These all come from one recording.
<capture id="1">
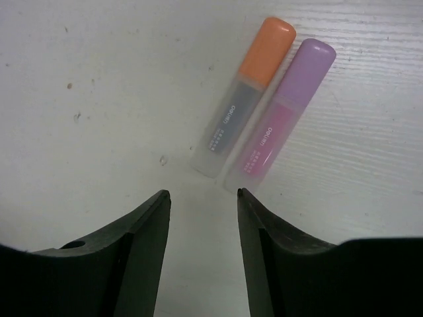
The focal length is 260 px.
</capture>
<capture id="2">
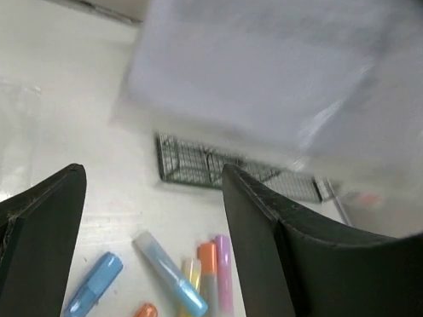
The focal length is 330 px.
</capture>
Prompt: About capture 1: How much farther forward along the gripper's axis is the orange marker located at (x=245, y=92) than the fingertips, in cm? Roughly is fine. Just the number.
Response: 7

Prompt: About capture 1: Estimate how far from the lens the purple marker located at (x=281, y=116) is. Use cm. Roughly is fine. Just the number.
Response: 18

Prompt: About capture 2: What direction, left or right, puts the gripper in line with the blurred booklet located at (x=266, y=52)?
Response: right

